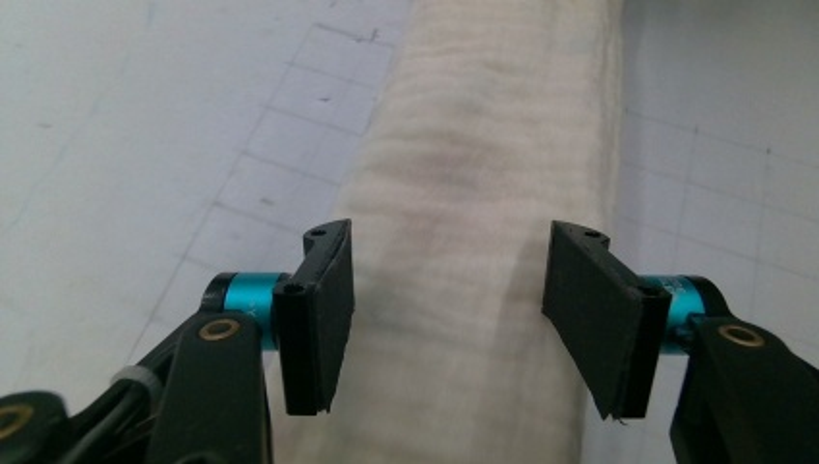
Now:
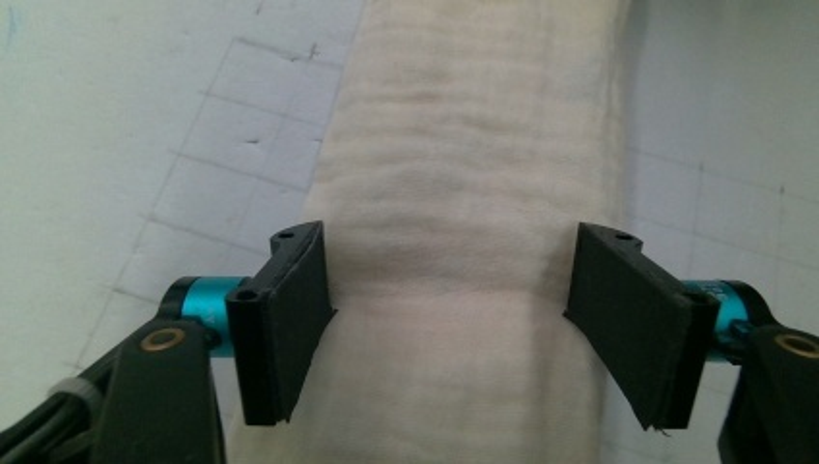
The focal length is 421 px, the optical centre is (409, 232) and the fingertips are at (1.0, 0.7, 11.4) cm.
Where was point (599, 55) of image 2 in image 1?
[595, 24]
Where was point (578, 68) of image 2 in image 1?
[579, 33]
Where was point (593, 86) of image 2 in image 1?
[591, 44]
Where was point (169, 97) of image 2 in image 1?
[261, 66]
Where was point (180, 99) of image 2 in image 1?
[269, 68]
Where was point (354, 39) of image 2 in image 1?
[405, 24]
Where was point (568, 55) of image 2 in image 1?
[571, 23]
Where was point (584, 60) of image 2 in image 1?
[583, 27]
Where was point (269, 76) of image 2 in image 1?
[339, 52]
